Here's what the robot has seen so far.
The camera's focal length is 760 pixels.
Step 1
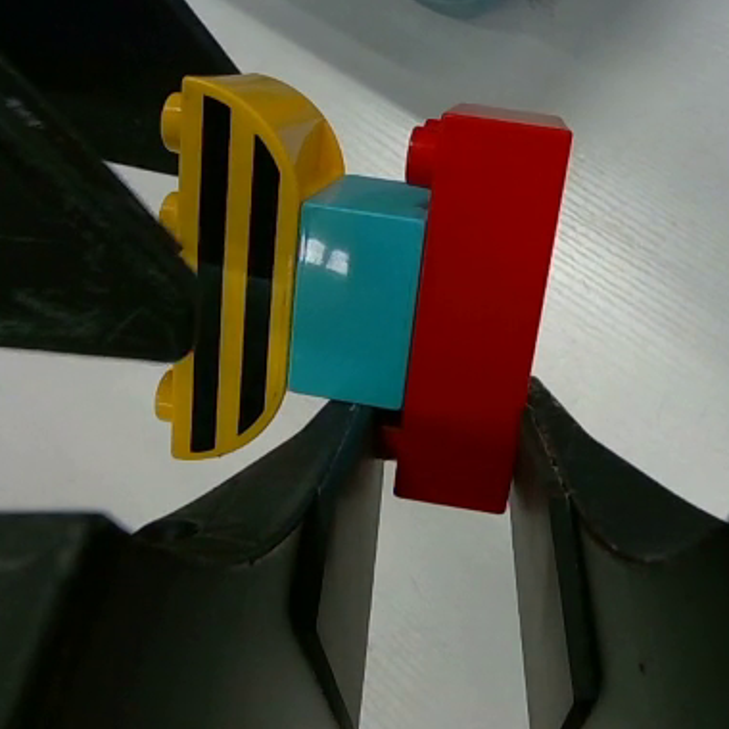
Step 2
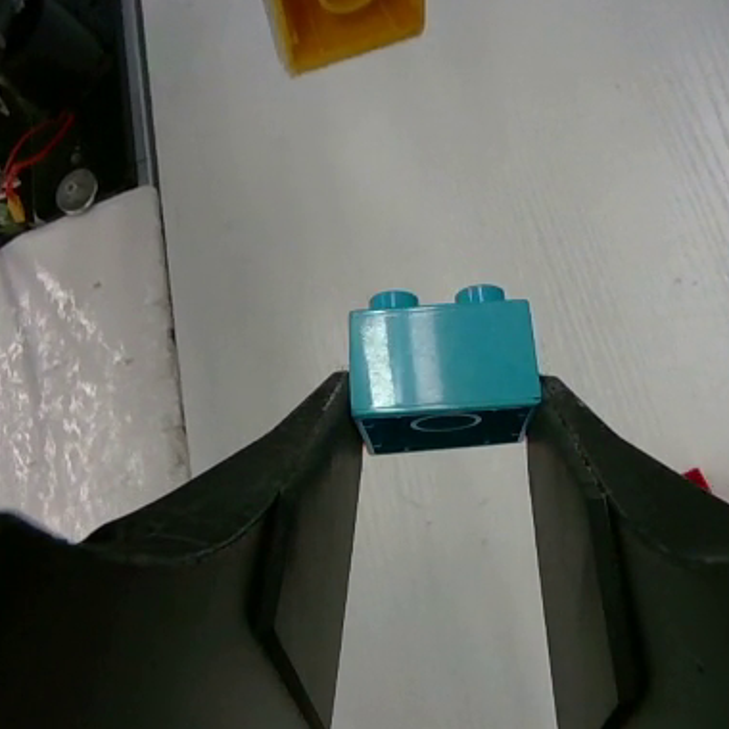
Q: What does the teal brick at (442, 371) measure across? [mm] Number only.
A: 32
